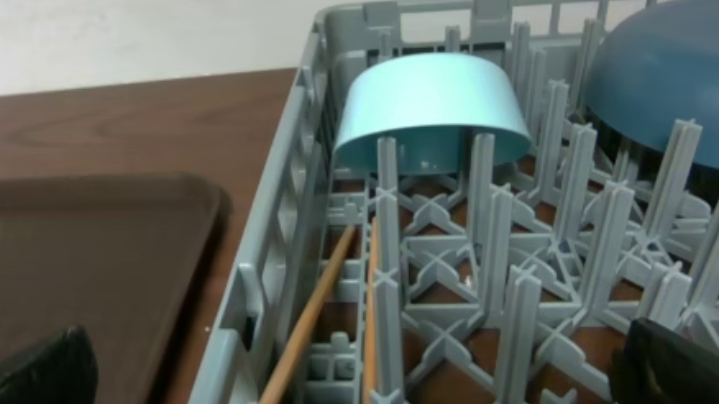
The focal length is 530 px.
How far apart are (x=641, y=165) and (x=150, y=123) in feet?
1.42

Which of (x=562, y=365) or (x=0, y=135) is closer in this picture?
(x=562, y=365)

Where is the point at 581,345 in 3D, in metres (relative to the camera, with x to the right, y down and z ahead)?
(0.113, 0.073, 0.277)

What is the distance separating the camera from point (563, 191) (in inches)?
12.18

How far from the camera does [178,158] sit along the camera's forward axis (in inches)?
18.21

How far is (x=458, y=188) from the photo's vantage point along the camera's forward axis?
0.37 meters

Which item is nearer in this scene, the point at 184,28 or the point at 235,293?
the point at 235,293

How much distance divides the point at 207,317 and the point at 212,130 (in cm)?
23.2

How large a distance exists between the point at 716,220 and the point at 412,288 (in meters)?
0.15

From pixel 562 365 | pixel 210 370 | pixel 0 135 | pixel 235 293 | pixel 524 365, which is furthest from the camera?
pixel 0 135

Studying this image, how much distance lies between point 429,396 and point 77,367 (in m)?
0.20

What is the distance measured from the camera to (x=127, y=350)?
30.1 cm

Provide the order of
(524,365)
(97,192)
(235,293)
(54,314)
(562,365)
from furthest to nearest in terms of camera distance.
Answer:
(97,192)
(54,314)
(562,365)
(524,365)
(235,293)

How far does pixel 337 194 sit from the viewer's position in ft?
1.23

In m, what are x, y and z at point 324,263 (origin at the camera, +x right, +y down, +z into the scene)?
(-0.021, 0.036, 0.321)

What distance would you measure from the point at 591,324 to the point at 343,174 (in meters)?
0.19

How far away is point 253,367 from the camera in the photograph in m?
0.20

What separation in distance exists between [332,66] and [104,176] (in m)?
0.21

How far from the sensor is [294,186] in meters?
0.28

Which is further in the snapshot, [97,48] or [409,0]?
[97,48]

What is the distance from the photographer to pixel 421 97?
0.28 metres

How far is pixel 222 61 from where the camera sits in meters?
0.59

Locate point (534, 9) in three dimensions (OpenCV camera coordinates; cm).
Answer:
(15.3, -16.9, 46.1)
